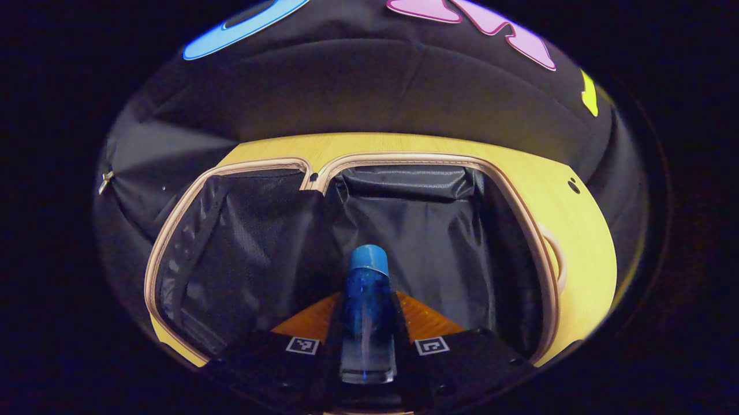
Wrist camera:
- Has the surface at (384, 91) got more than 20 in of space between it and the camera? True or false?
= false
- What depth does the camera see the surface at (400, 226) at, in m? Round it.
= 0.22
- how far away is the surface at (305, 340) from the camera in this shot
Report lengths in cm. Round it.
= 6
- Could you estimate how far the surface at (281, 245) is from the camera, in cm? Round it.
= 15
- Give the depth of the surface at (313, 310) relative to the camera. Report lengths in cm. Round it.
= 10
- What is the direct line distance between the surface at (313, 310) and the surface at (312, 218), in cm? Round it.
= 10
